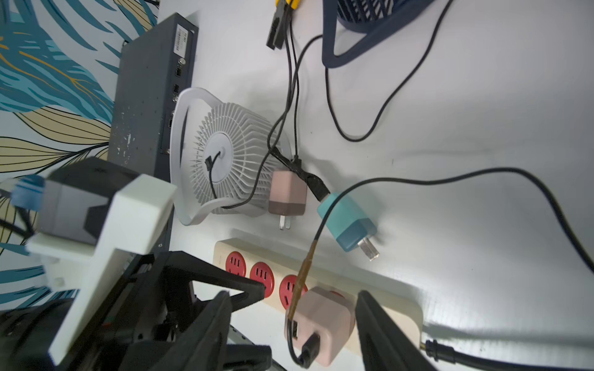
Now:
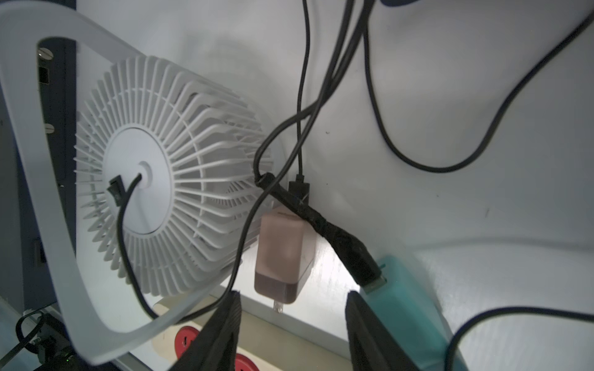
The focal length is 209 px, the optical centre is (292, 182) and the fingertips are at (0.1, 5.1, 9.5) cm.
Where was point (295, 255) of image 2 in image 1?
[289, 188]
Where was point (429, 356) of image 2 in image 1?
[345, 225]
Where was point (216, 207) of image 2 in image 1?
[250, 167]
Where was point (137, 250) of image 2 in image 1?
[212, 190]
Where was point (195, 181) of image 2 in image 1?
[241, 155]
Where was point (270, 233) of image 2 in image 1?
[276, 178]
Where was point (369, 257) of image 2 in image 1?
[323, 185]
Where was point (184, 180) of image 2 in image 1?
[237, 155]
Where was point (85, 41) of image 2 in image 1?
[204, 100]
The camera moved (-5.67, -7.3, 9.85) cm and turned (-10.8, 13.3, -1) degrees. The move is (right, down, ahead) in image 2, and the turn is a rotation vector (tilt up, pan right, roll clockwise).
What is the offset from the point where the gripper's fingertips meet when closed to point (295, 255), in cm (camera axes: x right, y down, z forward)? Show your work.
In image 1: (289, 188)
Lens distortion: small
Without the rotation = (289, 188) rotated by (10.8, -13.3, 1) degrees = (239, 147)
Shift in y = 147 - 255 = -108 px
Pixels from centre = 147 - 182 = -35 px
Depth = (focal length * move down - pixels from centre * move ahead) / shift = (209 * (-7.3) - (-35) * 9.85) / (-108) = (-1525.7 - (-344.75)) / (-108) = -1180.95 / (-108) = 10.9 cm
Right of the camera ≈ 0.2 cm
Down from the camera ≈ 3.5 cm
Offset = (right, down, depth) - fingertips = (0.2, 3.5, 10.9) - (0.1, 5.1, 9.5) = (0.1, -1.6, 1.4) cm
Between the fingers? no
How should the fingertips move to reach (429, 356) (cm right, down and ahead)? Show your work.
In image 1: (345, 225)
Lens distortion: small
Without the rotation = (345, 225) rotated by (10.8, -13.3, 1) degrees = (294, 185)
Shift in y = 185 - 356 = -171 px
Pixels from centre = 185 - 182 = 3 px
Depth = (focal length * move down - pixels from centre * move ahead) / shift = (209 * (-7.3) - 3 * 9.85) / (-171) = (-1525.7 - 29.55) / (-171) = -1555.25 / (-171) = 9.1 cm
Right of the camera ≈ 6.0 cm
Down from the camera ≈ 7.1 cm
Offset = (right, down, depth) - fingertips = (6.0, 7.1, 9.1) - (0.1, 5.1, 9.5) = (5.9, 2.0, -0.4) cm
Between the fingers? no
